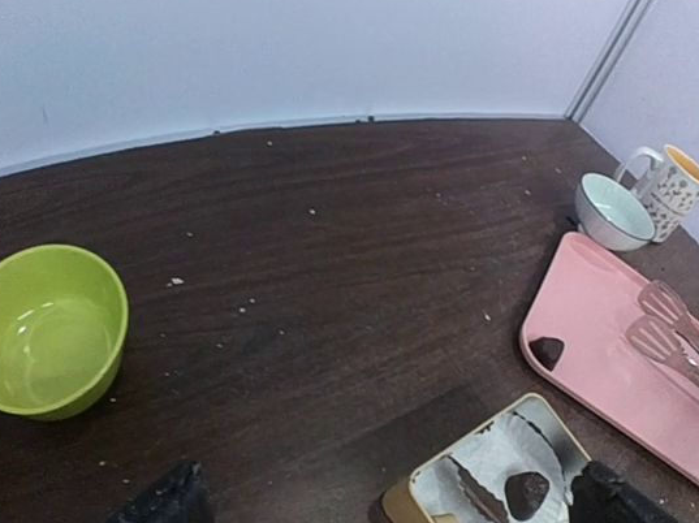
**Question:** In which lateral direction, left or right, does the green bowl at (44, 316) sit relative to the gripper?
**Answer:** left

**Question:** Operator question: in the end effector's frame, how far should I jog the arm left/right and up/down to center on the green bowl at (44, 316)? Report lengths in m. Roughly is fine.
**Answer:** left: 0.23 and down: 0.04

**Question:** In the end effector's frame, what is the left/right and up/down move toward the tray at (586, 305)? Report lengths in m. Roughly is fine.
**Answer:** right: 0.20 and down: 0.12

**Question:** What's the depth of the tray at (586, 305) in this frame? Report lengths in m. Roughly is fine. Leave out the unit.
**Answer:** 0.41

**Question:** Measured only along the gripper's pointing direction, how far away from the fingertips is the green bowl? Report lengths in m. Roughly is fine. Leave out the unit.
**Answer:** 0.13

